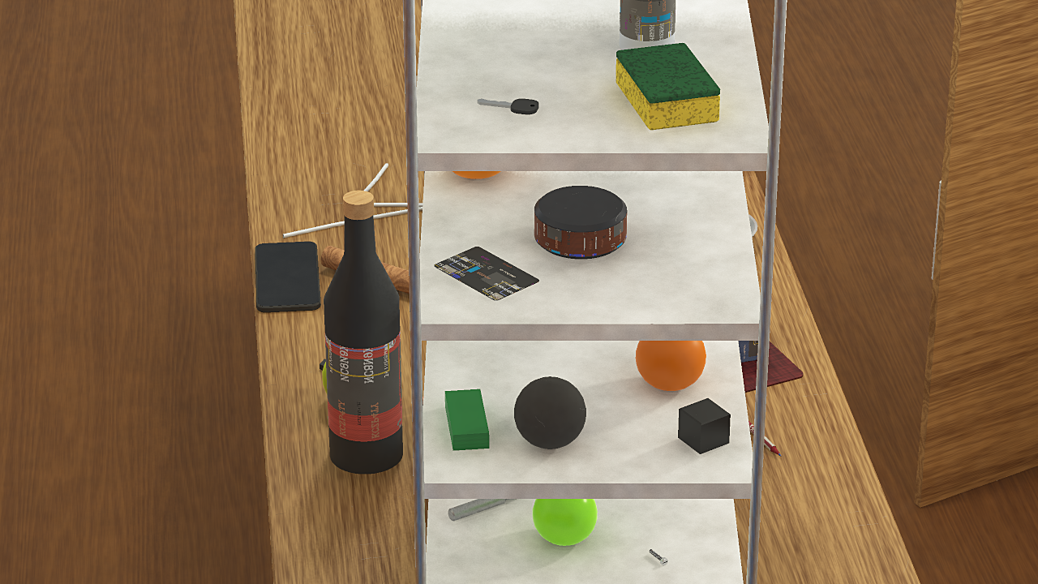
[request] How much distance separates the camera from the can at 580,222? Give it in feet. Roughly is fine.
[reply] 8 feet.
[request] depth from camera for the card at 486,273
Give it in feet. Roughly is fine.
[reply] 8 feet.
[request] Which is closer: the point at 132,64, the block at 466,419?
[reply] The block at 466,419.
[request] Which one is less deep in the scene, the point at 309,285 or the point at 12,181?
[reply] The point at 309,285.
[request] From where this photo was taken, how far away is the bottle at 362,350? Give it in feet. Roughly is fine.
[reply] 9 feet.
